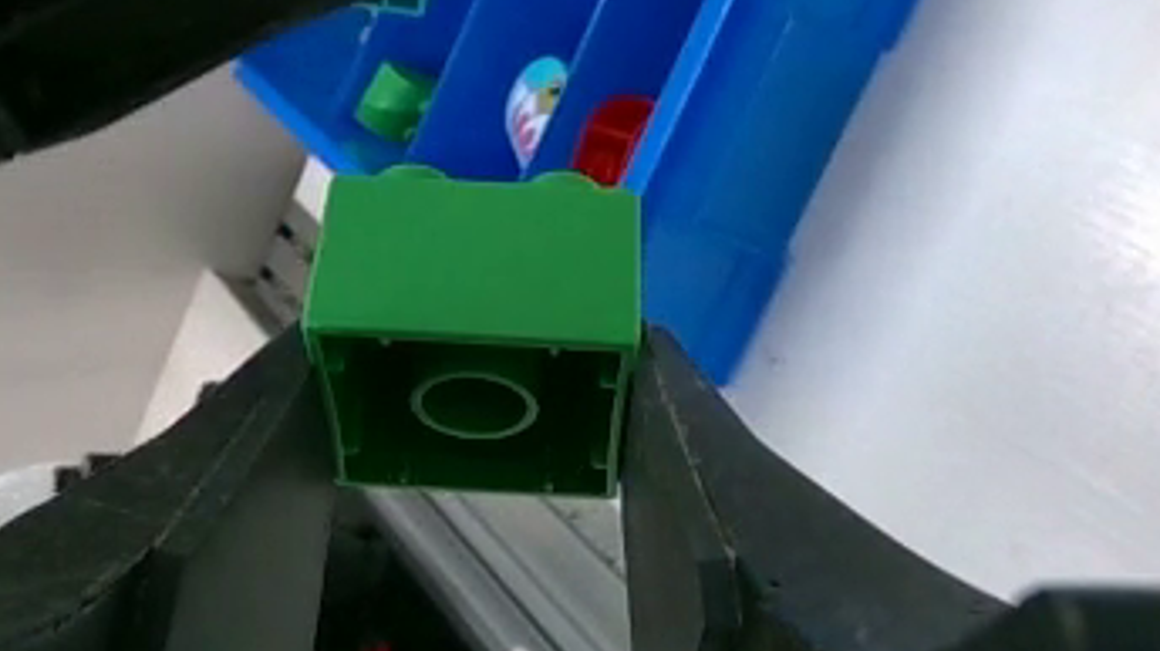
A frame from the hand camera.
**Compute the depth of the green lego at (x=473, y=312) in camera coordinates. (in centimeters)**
12.4

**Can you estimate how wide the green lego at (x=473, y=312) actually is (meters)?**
0.031

